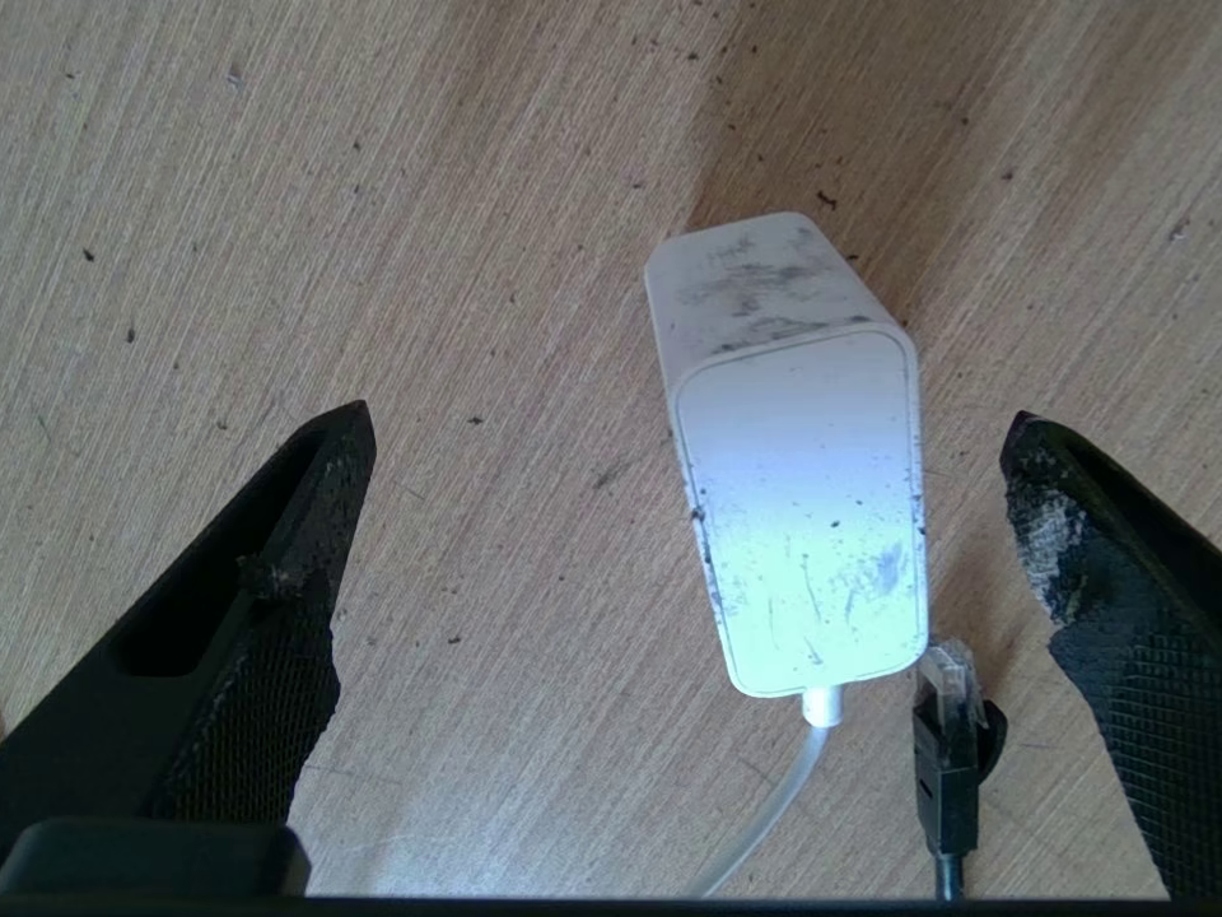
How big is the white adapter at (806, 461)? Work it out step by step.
Physical size ≈ 6.7 cm
Endpoints: (762, 217), (847, 683)
Apparent size = √((847 − 762)² + (683 − 217)²) = 474 px
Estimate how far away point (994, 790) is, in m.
0.170
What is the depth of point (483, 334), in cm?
14.9
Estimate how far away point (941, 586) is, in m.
0.159
